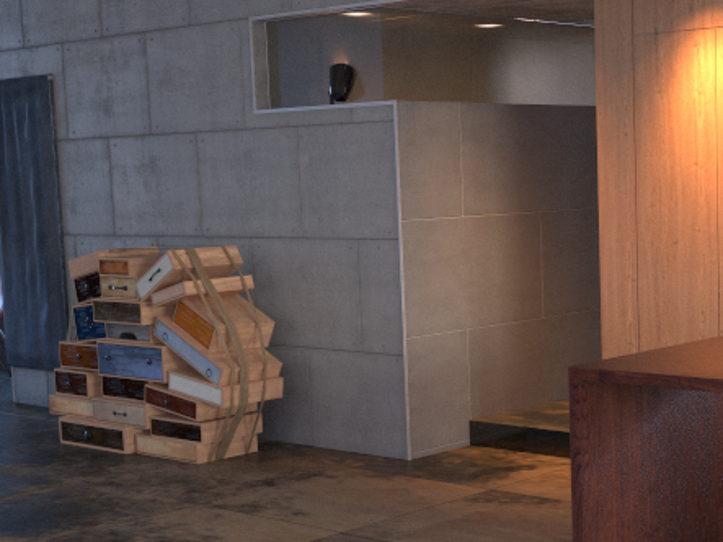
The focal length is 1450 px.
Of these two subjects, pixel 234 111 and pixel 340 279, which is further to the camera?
pixel 234 111

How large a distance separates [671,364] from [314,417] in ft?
13.6

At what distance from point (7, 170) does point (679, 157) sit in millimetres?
5854

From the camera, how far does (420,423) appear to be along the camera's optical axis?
877 cm

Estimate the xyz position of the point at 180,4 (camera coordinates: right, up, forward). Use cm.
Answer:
(-118, 176, 995)

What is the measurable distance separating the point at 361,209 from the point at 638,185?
5.85ft

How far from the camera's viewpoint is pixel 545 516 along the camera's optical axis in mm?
7108

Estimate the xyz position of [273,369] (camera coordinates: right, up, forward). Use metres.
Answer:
(-0.54, -0.61, 9.05)

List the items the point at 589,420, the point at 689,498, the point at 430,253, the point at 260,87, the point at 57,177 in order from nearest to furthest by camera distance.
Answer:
the point at 589,420 < the point at 689,498 < the point at 430,253 < the point at 260,87 < the point at 57,177

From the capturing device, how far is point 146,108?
1031 cm

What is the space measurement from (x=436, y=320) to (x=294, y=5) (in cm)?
213

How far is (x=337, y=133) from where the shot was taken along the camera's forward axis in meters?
8.94

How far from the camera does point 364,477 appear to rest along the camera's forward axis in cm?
828

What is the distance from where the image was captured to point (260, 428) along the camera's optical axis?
9230mm

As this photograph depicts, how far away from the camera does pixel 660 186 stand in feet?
25.7

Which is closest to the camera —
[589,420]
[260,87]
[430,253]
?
[589,420]

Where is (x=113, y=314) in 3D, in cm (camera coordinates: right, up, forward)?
(-155, -28, 942)

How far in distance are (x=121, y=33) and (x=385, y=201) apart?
279cm

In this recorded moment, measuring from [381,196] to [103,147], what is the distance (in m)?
2.82

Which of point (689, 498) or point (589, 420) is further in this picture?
point (689, 498)

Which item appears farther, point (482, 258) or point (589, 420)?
point (482, 258)

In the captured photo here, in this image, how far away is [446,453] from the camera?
29.1 ft

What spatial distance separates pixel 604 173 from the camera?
810cm
